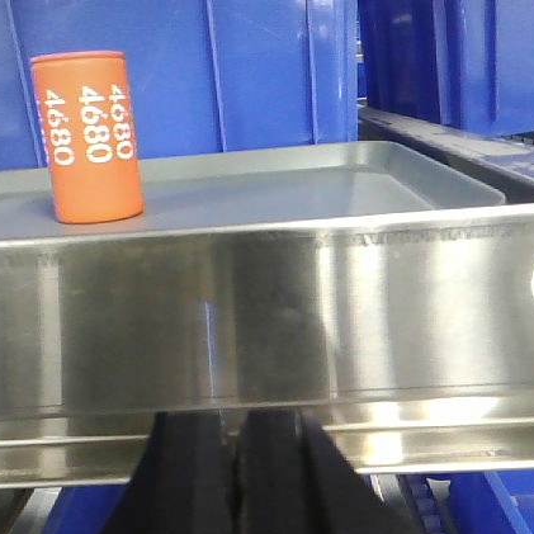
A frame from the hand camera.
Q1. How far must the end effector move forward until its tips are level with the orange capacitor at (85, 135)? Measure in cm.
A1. 21.6

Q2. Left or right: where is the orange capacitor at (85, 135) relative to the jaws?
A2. left

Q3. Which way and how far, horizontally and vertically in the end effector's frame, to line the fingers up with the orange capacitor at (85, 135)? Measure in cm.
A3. left: 6.8, then up: 2.8

